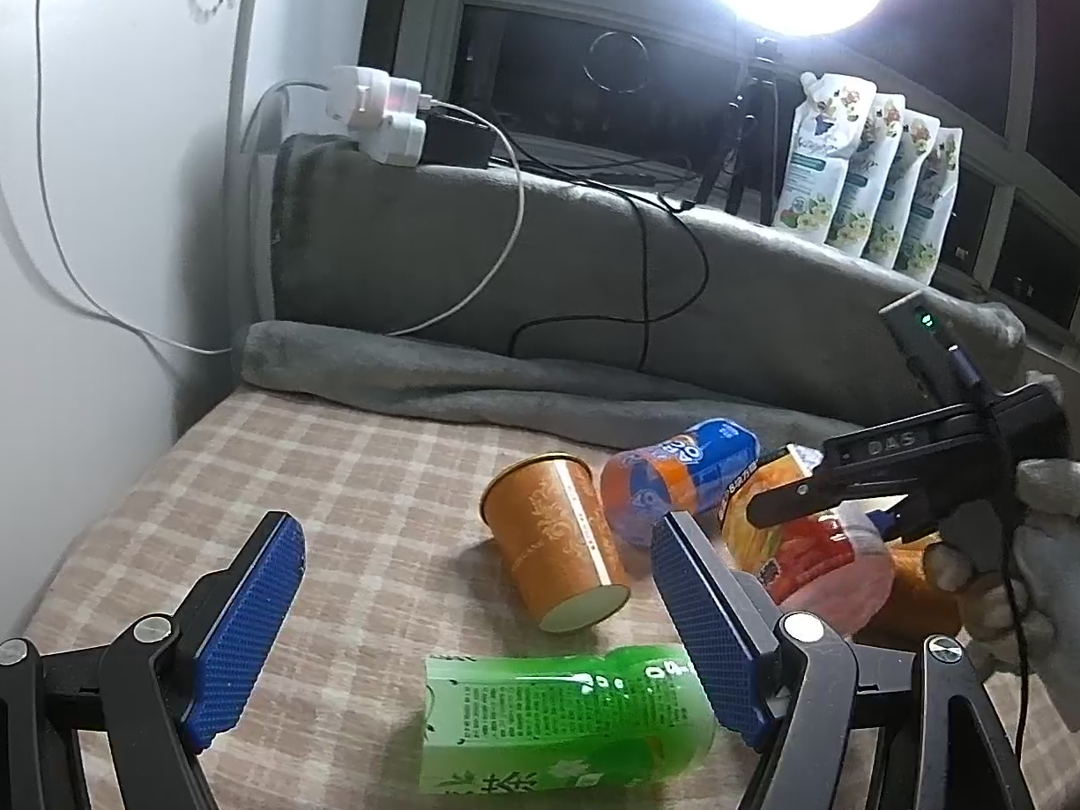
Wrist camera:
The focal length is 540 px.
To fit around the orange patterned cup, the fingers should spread 5.9 centimetres.
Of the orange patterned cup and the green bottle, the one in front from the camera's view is the green bottle.
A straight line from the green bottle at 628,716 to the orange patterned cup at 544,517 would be 12.1 centimetres long.
